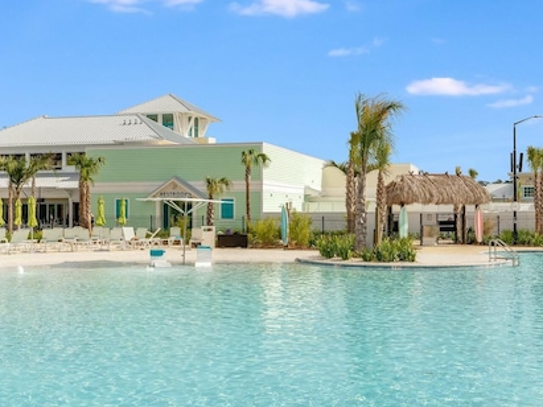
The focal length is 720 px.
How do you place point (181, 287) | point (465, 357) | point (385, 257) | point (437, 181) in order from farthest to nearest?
point (437, 181)
point (385, 257)
point (181, 287)
point (465, 357)

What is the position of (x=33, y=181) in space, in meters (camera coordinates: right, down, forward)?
(-13.73, -1.26, 41.84)

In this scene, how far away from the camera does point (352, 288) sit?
1786 cm

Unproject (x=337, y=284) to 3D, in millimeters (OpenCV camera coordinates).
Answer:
(1718, 2111, 18735)

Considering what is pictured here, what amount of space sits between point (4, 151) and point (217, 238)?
74.8ft

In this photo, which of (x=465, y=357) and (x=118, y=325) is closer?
(x=465, y=357)

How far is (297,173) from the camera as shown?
153ft

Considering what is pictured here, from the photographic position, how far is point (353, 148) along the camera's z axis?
26613mm

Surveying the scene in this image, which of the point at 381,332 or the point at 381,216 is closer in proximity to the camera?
the point at 381,332

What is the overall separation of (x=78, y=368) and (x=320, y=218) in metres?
29.0

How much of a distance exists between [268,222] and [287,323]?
70.2 feet

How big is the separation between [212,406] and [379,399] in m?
1.84

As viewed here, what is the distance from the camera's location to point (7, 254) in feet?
93.6

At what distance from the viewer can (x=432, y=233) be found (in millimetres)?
36532

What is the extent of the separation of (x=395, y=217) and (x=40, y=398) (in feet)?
109

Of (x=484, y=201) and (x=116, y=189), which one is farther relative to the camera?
(x=116, y=189)

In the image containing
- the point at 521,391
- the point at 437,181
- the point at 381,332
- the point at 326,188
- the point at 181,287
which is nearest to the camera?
the point at 521,391

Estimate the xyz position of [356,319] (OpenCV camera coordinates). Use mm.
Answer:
(1544, 2109, 13158)

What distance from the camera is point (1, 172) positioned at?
50276 mm

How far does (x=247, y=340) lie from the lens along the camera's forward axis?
36.8 feet

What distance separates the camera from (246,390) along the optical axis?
8.36m

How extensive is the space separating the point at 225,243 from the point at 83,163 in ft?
37.2

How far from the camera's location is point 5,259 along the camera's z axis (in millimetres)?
26015
